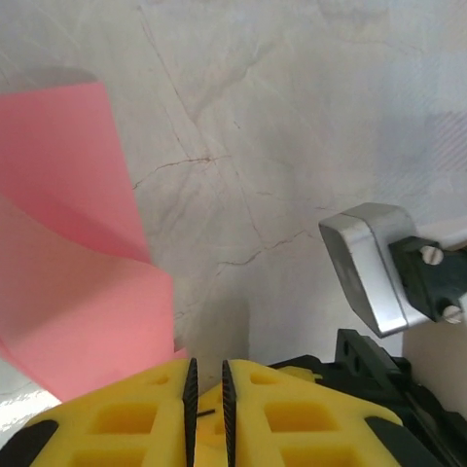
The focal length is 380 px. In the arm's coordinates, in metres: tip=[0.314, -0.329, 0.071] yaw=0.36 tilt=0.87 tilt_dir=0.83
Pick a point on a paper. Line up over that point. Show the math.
Paper: pixel (22, 238)
Spot straight below the gripper: (98, 330)
Error right in the image ≈ -0.023 m
Error up in the image ≈ 0.033 m
Image right, in the arm's axes = (cos(yaw), sin(yaw)) = (cos(0.36), sin(0.36)) = (0.936, 0.352)
Image up, in the arm's axes = (-sin(yaw), cos(yaw)) = (-0.352, 0.936)
Move = error right × image right + error up × image up = -0.023 × (0.936, 0.352) + 0.033 × (-0.352, 0.936) = (-0.033, 0.023) m
New position = tip + move = (0.314, -0.329) + (-0.033, 0.023) = (0.281, -0.306) m
Distance to move = √((-0.033)² + 0.023²) = 0.040 m
Lined up already (within 0.02 m)? 0.040 ≥ 0.02, so no
